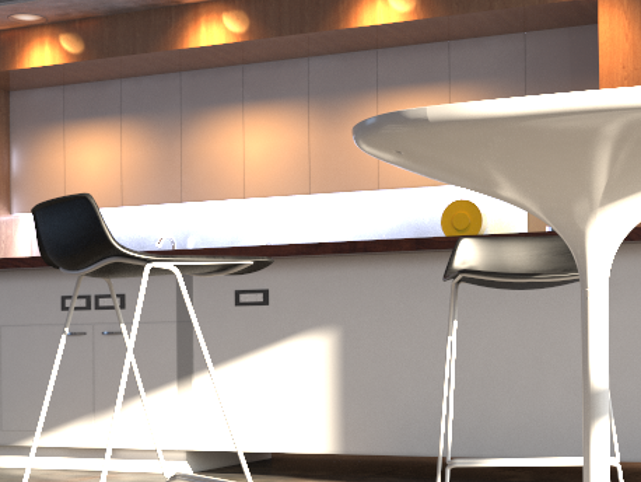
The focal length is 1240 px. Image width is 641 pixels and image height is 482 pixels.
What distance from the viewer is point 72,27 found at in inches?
329

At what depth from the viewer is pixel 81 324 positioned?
558 centimetres

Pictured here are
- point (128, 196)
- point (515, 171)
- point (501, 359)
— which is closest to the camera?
point (515, 171)

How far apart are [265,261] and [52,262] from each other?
46cm

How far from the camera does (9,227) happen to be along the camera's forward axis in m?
9.14

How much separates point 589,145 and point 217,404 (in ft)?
11.2

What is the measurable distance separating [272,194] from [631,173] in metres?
6.13

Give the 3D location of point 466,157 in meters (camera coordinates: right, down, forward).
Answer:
(0.26, -0.15, 2.20)

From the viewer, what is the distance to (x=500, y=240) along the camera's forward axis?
326cm

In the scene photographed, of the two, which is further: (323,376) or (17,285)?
(17,285)

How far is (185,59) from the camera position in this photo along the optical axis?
27.1 ft

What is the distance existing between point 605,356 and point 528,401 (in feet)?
7.78

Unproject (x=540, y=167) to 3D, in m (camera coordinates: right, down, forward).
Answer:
(0.39, -0.13, 2.18)

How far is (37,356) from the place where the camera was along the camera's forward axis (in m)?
5.67

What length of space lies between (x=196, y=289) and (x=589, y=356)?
3.17m

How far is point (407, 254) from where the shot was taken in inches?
194

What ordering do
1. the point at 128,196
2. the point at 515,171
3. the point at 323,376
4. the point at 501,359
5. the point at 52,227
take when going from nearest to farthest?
the point at 515,171 → the point at 52,227 → the point at 501,359 → the point at 323,376 → the point at 128,196

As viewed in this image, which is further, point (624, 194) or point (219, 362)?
point (219, 362)

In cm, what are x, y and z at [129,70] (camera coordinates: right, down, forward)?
(-130, -115, 858)

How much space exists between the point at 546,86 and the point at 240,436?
11.0 ft

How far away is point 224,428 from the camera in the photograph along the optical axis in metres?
5.23

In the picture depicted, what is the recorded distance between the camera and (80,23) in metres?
8.32

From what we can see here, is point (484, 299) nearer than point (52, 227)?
No
